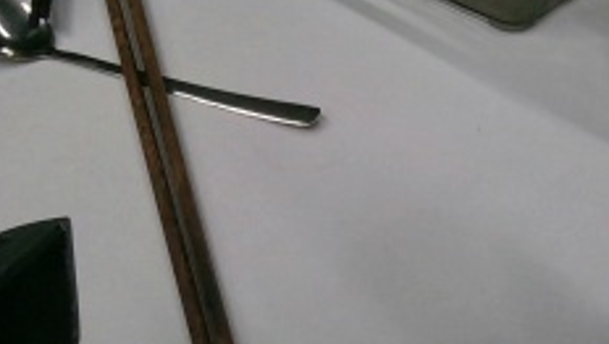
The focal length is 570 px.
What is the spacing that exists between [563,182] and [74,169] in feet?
0.534

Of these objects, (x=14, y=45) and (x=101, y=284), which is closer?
(x=101, y=284)

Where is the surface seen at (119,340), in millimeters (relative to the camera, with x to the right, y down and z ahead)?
(-51, 46, 153)

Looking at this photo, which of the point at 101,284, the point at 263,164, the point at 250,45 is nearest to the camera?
the point at 101,284

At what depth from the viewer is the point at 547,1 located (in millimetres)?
229

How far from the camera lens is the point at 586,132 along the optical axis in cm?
19.0

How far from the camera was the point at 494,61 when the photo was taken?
21.9 cm

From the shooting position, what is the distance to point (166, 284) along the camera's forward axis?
0.164m

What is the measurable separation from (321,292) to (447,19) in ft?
0.453

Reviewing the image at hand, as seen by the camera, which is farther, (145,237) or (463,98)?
(463,98)

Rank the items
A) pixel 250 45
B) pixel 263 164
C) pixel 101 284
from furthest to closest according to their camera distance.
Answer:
1. pixel 250 45
2. pixel 263 164
3. pixel 101 284

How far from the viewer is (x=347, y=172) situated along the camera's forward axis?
0.614 feet

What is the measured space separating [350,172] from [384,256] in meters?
0.035

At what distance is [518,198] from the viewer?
0.173 m

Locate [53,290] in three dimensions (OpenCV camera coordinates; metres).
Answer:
(-0.036, 0.017, 0.080)

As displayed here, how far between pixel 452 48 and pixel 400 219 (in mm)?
87

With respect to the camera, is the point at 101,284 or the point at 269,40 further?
the point at 269,40

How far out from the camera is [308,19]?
0.251 metres

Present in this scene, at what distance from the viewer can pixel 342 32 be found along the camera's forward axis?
0.241 metres

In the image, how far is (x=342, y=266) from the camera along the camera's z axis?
6.41 inches

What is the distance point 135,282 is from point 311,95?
9.4 cm

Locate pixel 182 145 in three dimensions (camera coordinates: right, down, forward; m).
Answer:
(-0.044, -0.009, 0.204)
